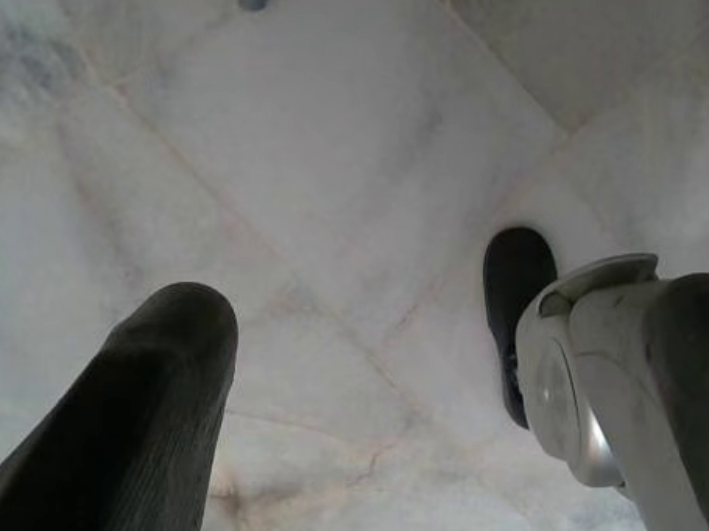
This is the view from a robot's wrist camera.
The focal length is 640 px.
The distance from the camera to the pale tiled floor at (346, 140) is 592 mm.
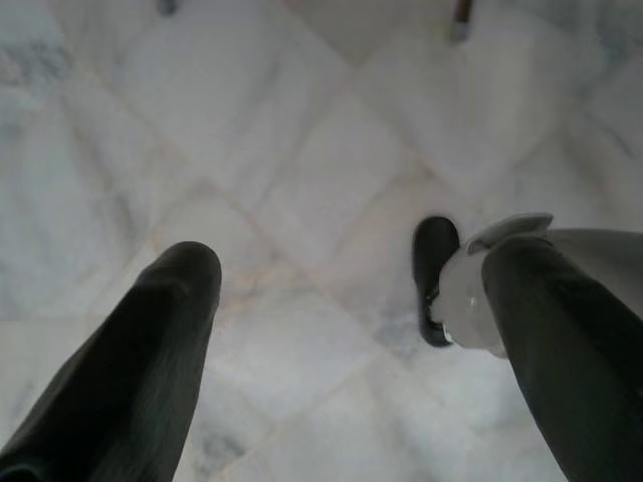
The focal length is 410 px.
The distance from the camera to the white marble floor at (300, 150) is 611 mm.
